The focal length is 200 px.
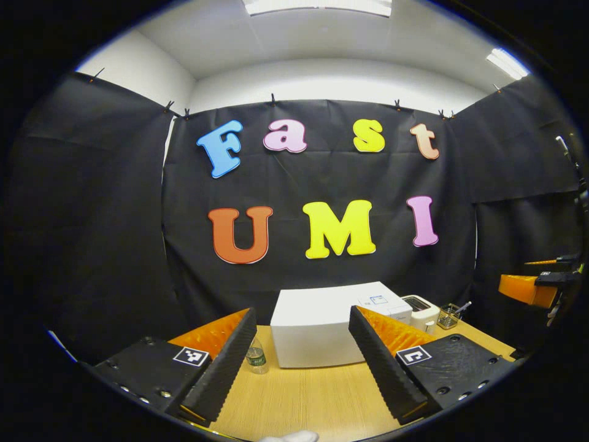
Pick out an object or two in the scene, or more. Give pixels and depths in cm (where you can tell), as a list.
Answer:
- desk (308, 399)
- small bottle (256, 358): 40.0 cm

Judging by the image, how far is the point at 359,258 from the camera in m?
0.859

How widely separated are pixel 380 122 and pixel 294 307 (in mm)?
1115

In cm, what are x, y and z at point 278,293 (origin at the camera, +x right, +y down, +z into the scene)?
(-7.7, 37.3, 83.1)

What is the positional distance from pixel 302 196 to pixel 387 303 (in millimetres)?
617

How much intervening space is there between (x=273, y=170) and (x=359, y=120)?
575 millimetres

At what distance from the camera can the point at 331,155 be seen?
901 millimetres

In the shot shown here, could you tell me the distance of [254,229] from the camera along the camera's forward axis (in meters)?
0.861

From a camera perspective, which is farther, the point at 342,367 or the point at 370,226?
the point at 370,226

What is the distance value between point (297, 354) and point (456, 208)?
1.102m

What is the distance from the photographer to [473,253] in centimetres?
77.6

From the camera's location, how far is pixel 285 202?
880 millimetres

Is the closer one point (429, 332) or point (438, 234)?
point (429, 332)

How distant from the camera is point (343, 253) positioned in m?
0.864

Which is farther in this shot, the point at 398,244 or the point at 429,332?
the point at 398,244

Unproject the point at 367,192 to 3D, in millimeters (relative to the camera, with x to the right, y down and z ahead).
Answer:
(352, -158, 892)

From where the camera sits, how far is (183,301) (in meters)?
0.807

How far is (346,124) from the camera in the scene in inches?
35.58
